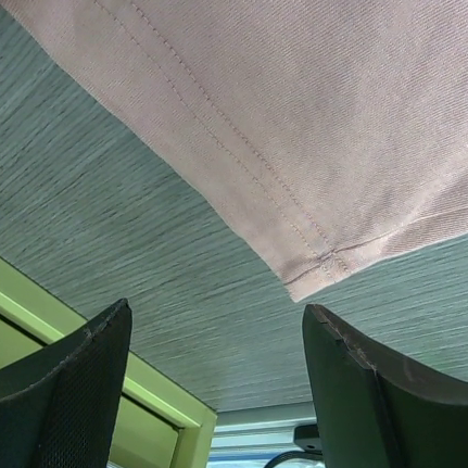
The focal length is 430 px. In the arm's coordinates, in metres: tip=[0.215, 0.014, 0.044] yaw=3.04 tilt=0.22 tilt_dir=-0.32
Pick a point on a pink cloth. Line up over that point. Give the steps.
Pink cloth: pixel (357, 129)
Spot straight below the gripper: (239, 237)
Error right in the picture ~ 0.035 m
Error up in the picture ~ 0.055 m
Picture right, in the arm's axes = (cos(yaw), sin(yaw)) = (cos(3.04), sin(3.04)) = (-0.995, 0.101)
Picture up, in the arm's axes = (-sin(yaw), cos(yaw)) = (-0.101, -0.995)
Move = error right * picture right + error up * picture up = 0.035 * (-0.995, 0.101) + 0.055 * (-0.101, -0.995) = (-0.040, -0.051) m
Goal = tip + move = (0.215, 0.014) + (-0.040, -0.051) = (0.175, -0.037) m
Distance to move = sqrt((-0.040)**2 + (-0.051)**2) = 0.065 m
Lined up before the move (within 0.02 m)? 0.065 >= 0.02, so no
